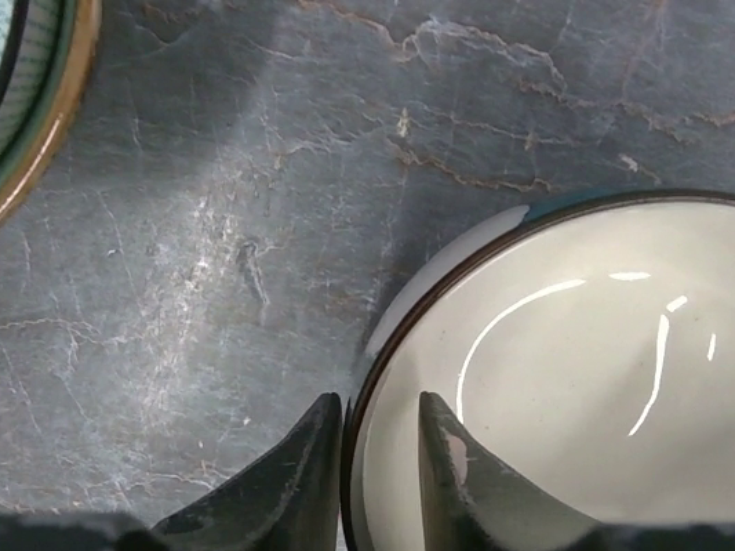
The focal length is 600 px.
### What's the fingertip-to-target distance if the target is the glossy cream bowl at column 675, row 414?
8 centimetres

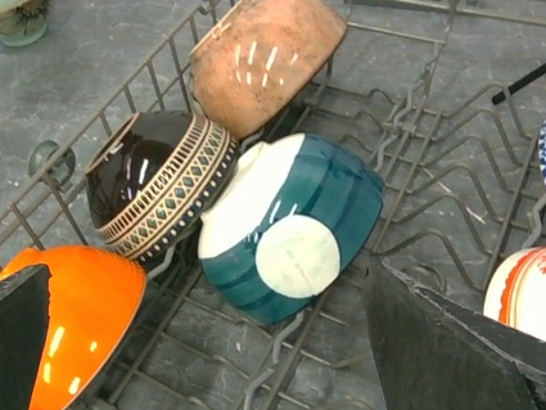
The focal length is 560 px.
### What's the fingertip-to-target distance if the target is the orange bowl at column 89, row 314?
14 centimetres

